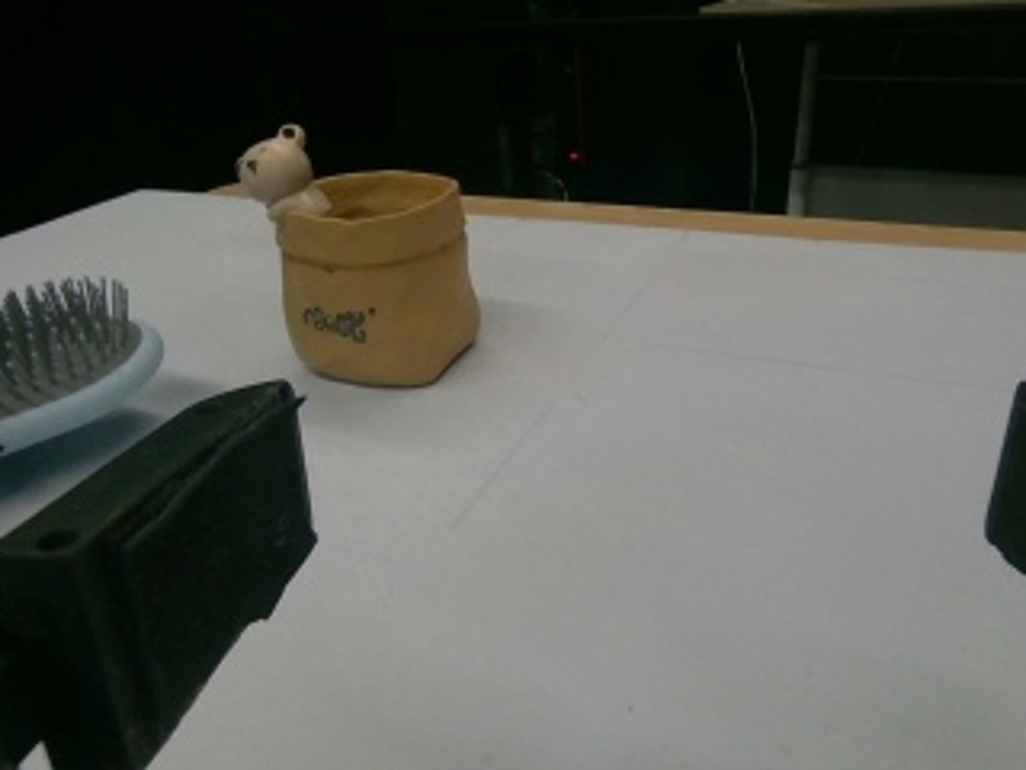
Query: Is the pale figurine's pixel x-coordinate greater than half the image width?
Result: no
Query: If the pale figurine swapped spots with whatever lies at the centre of the frame, would the pale figurine head right or left?
Result: right
